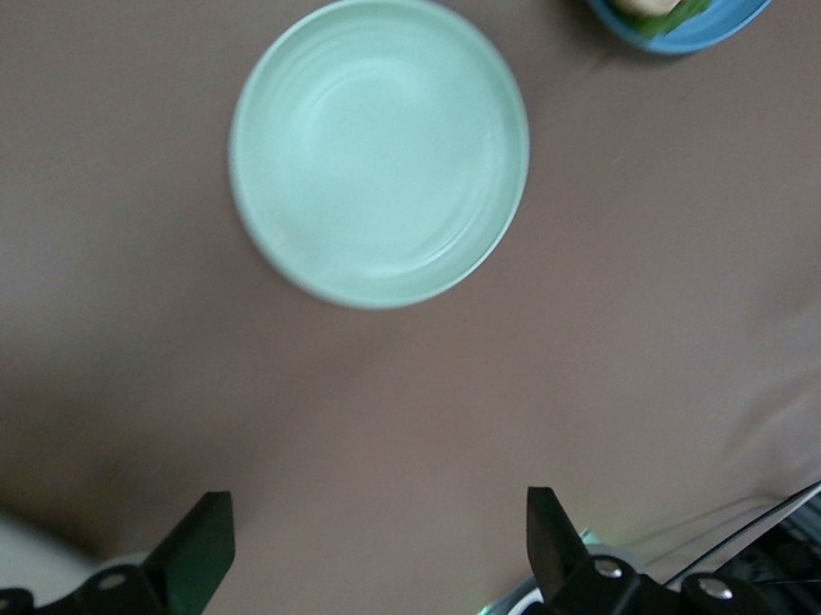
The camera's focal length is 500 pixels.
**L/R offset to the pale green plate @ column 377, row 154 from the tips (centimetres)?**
left by 1.5 centimetres

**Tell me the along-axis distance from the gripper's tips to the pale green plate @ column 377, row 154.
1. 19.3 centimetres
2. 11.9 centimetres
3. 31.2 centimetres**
1. 19.3 centimetres

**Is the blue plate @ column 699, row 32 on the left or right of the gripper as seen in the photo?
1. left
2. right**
2. right

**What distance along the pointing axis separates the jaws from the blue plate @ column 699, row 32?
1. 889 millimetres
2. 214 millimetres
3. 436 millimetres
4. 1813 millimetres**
2. 214 millimetres

